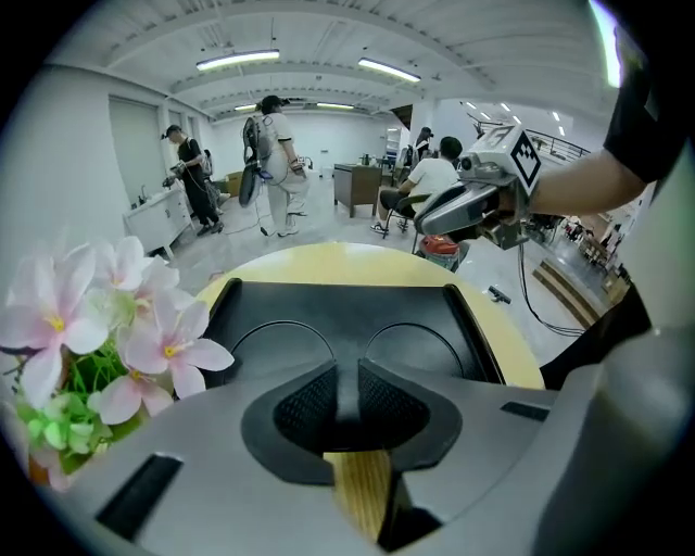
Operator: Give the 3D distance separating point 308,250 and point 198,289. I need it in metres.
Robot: I get 1.531 m.
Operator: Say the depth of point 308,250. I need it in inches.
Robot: About 14.2 in.
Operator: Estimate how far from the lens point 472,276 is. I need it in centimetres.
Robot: About 161.0 cm.
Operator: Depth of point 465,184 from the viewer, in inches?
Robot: Around 7.3 in.
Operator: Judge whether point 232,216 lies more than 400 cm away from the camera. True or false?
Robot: false
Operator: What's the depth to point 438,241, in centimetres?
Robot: That's 111.6 cm.
